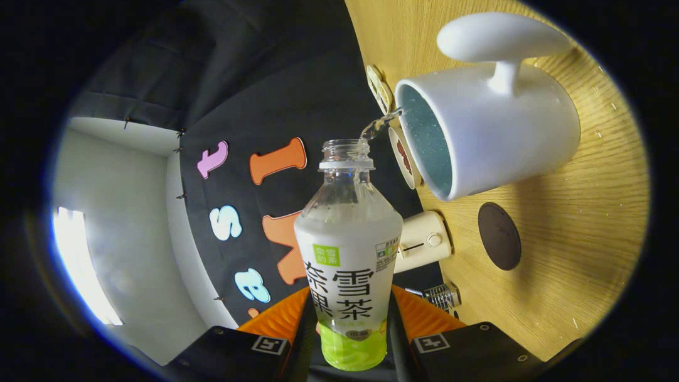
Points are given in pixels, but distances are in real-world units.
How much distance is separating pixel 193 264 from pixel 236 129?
1493 mm

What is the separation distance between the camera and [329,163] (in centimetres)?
9.9

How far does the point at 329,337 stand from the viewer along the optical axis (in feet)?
0.349

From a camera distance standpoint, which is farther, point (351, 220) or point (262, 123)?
point (262, 123)

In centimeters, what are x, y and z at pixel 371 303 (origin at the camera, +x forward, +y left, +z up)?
(9.8, -1.7, -7.2)

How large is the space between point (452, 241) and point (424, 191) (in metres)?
0.167

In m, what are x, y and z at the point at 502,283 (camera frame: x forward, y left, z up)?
(0.179, -0.212, -0.136)

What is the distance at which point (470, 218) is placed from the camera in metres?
0.260

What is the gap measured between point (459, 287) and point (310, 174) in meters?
0.648

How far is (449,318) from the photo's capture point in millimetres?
79

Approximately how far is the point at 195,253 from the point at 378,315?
6.362 feet

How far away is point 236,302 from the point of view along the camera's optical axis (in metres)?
0.918

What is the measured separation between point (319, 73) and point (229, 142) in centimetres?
59.6

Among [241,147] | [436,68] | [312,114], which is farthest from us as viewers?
[241,147]

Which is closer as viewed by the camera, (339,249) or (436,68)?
(339,249)

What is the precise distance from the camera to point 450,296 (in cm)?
39.1

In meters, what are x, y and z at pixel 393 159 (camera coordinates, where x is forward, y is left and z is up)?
(0.691, -0.185, 0.128)

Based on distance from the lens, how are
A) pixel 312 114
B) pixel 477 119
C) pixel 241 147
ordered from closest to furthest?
pixel 477 119 < pixel 312 114 < pixel 241 147

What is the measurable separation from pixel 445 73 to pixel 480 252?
0.289 metres

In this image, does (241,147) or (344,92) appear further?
(241,147)

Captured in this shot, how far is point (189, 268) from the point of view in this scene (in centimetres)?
148.3

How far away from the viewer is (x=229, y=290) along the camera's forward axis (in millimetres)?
932

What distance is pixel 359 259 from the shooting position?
8.9cm
